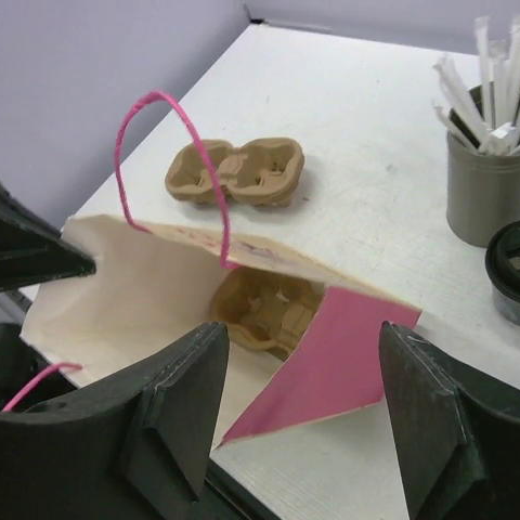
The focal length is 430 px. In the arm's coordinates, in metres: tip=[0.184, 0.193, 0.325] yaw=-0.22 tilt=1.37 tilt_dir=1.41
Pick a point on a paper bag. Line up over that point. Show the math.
Paper bag: at (109, 319)
Where the gripper would land: (391, 428)
Offset right in the image ~ -0.219 m
Offset up in the image ~ 0.075 m
Image right, in the arm's axes = (cos(yaw), sin(yaw)) = (cos(-0.22), sin(-0.22)) = (0.976, -0.218)
Image up, in the arm's axes = (-sin(yaw), cos(yaw)) = (0.218, 0.976)
Move = offset right * image right + offset up * image up = -0.219 * (0.976, -0.218) + 0.075 * (0.218, 0.976) = (-0.197, 0.121) m
Target = tip + move = (0.184, 0.193) + (-0.197, 0.121) = (-0.013, 0.314) m
Length of the move = sqrt((-0.197)**2 + 0.121**2) = 0.231 m
Already lined up (within 0.02 m)? 0.231 >= 0.02, so no
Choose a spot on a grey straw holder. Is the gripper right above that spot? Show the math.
Grey straw holder: at (495, 192)
Where the gripper would land: (391, 428)
Offset right in the image ~ 0.130 m
Offset up in the image ~ 0.205 m
Image right, in the arm's axes = (cos(yaw), sin(yaw)) = (cos(-0.22), sin(-0.22)) = (0.976, -0.218)
Image up, in the arm's axes = (-sin(yaw), cos(yaw)) = (0.218, 0.976)
Move = offset right * image right + offset up * image up = 0.130 * (0.976, -0.218) + 0.205 * (0.218, 0.976) = (0.172, 0.172) m
Target = tip + move = (0.184, 0.193) + (0.172, 0.172) = (0.356, 0.365) m
Length of the move = sqrt(0.172**2 + 0.172**2) = 0.243 m
Lined up (within 0.02 m)? 0.243 >= 0.02, so no
